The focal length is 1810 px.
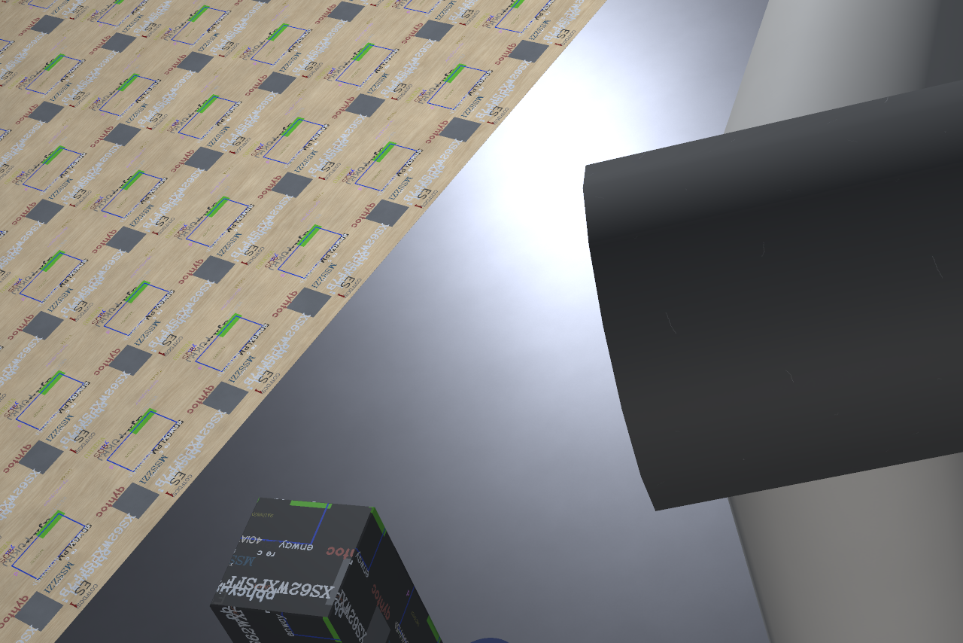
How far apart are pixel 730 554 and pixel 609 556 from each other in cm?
7.6

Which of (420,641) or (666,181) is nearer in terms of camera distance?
(666,181)

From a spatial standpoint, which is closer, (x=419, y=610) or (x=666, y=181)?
(x=666, y=181)

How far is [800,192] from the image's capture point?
479mm

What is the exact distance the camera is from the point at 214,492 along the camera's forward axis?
1.252 meters

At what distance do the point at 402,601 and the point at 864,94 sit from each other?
497mm

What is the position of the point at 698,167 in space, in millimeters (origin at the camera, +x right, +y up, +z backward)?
(59, 42, -496)

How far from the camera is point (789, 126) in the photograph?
507 millimetres

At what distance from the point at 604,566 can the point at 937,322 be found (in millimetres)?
671

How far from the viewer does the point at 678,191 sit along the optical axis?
0.491 meters

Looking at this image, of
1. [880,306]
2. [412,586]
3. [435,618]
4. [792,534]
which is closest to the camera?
[880,306]

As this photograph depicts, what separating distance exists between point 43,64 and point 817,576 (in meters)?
2.856

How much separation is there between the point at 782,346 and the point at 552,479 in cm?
71.2

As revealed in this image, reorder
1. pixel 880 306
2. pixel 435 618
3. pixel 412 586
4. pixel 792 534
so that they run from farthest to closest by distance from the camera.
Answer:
pixel 435 618
pixel 412 586
pixel 792 534
pixel 880 306

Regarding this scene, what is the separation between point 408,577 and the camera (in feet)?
3.151

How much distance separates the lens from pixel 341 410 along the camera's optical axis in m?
1.273

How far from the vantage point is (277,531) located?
925 millimetres

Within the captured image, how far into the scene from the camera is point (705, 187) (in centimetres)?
49.0

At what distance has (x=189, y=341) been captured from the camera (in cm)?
260.9

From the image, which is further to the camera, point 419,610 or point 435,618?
point 435,618

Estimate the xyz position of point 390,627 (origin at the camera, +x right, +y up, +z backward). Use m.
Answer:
(-0.047, -0.159, -0.942)

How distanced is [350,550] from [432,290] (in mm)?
453

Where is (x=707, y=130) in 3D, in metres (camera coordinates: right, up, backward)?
(0.171, 0.144, -1.373)
